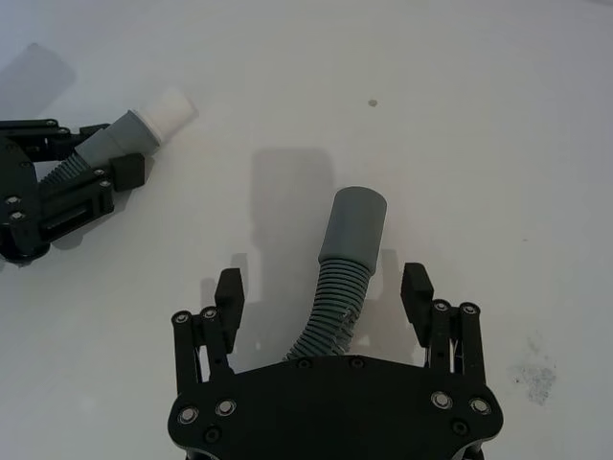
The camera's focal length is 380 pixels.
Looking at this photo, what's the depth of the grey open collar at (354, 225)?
15.4cm
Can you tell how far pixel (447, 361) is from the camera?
12.8cm
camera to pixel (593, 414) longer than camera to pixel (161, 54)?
No
